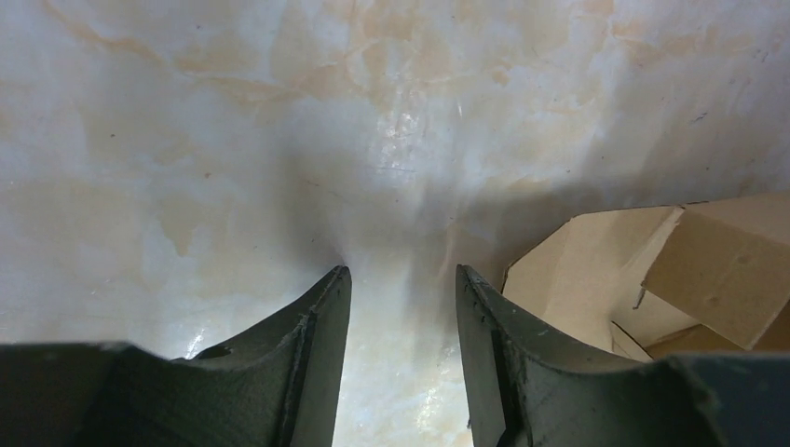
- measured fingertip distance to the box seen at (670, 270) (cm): 11.6
